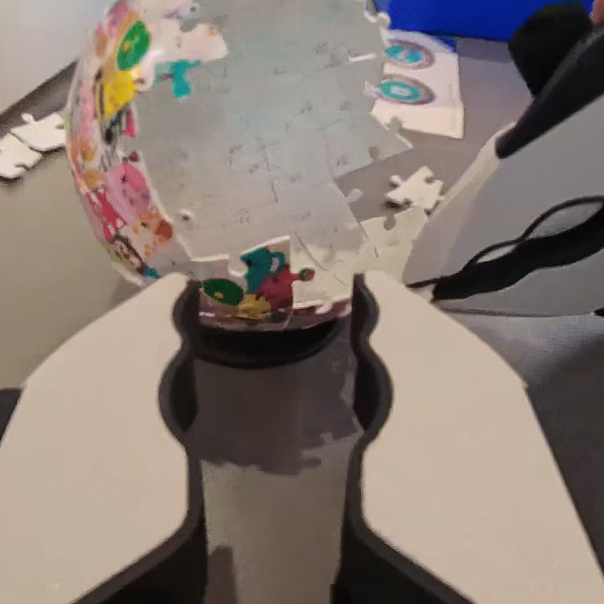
Let me know how far beyond the surface at (9, 432) the surface at (258, 248) sits along the viewing direction. Tell me briefly.
=> That's about 8.3 cm.
The surface at (567, 374) further away than the surface at (313, 154)? (Y/N)
=> Y.
Can you tell how far the surface at (285, 276) is from the camera? Tell me briefly.
=> 17.4 cm from the camera.
What's the depth to the surface at (307, 603)? Tell me briefly.
=> Approximately 17.9 cm.
Need depth of the surface at (275, 261) from the camera. Tell me briefly.
=> The surface at (275, 261) sits about 16.9 cm away.
how far away is the surface at (313, 154) from the surface at (285, 276)
Tell me briefly.
=> Looks like 3.6 cm.
